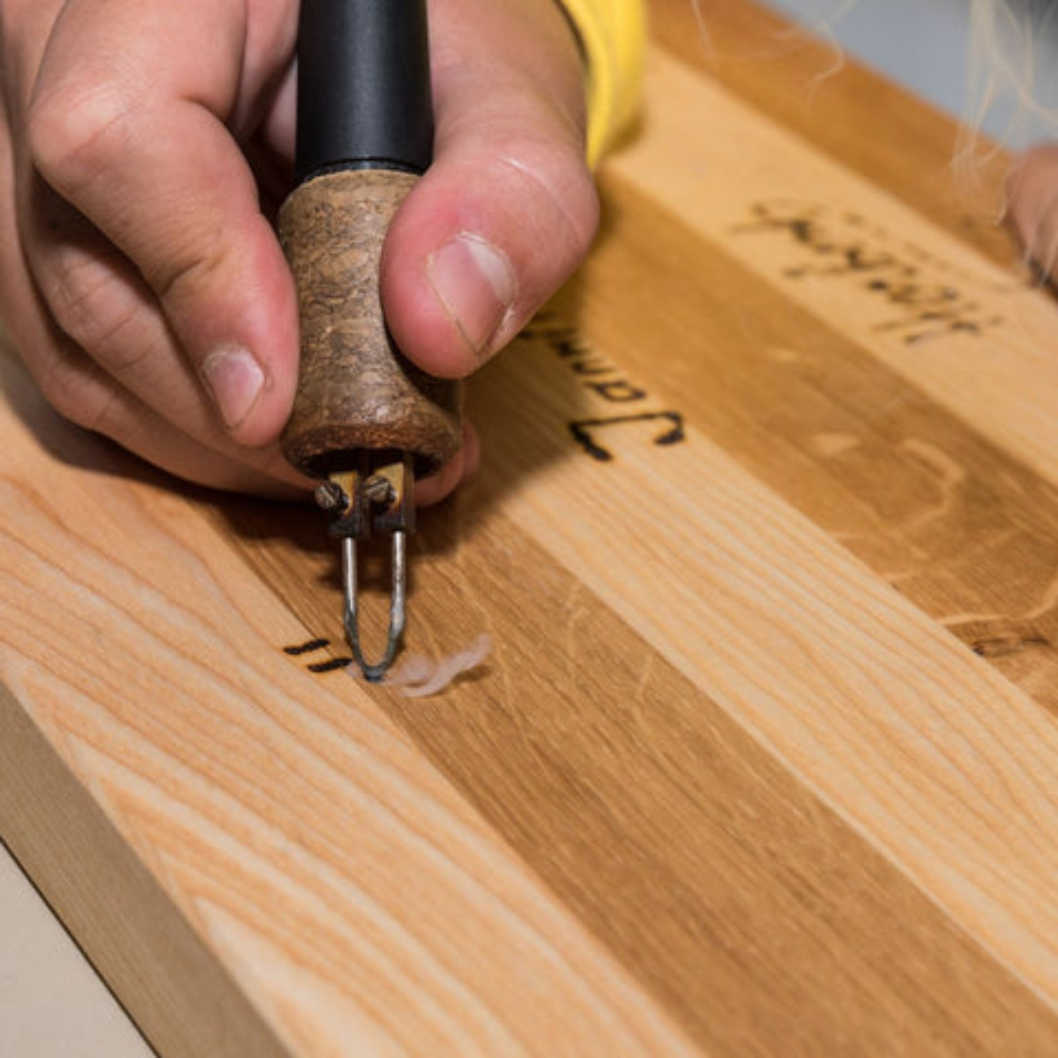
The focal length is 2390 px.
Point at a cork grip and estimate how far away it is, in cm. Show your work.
Location: (355, 333)
Endpoints: (329, 173), (380, 457)
Size in the image = sqrt((380 - 329)^2 + (457 - 173)^2) = 289 px
Real size ≈ 4.5 cm
Depth = focal length * real size / size in the image = 2390 * 4.5 / 289 = 37.2 cm
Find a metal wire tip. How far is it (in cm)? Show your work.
Location: (358, 523)
Endpoints: (366, 457), (375, 682)
Size in the image = sqrt((375 - 366)^2 + (682 - 457)^2) = 225 px
Real size ≈ 3.6 cm
Depth = focal length * real size / size in the image = 2390 * 3.6 / 225 = 38.2 cm
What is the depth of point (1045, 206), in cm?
52.1
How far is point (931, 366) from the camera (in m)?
0.491
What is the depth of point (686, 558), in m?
0.427
